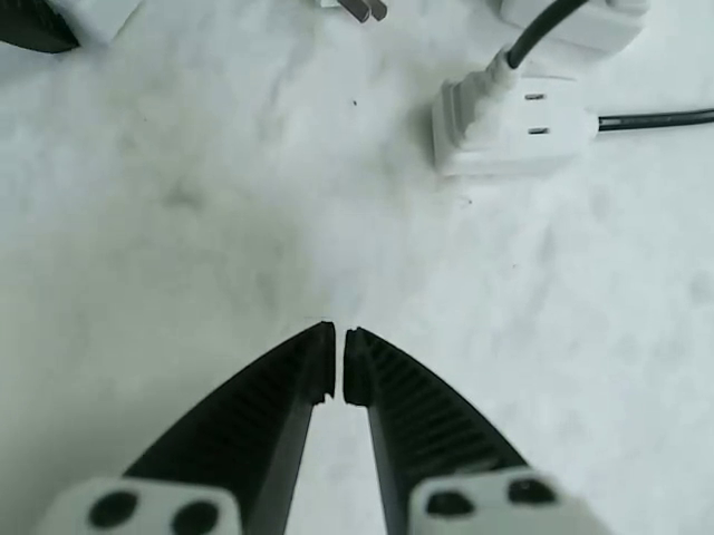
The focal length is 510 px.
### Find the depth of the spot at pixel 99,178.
Approx. 18.7 centimeters.

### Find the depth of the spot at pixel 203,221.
Approx. 18.3 centimeters.

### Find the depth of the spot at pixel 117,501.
Approx. 7.3 centimeters.

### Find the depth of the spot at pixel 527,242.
Approx. 17.9 centimeters.

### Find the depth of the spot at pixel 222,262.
Approx. 18.0 centimeters.

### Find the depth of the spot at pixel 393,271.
Approx. 17.9 centimeters.

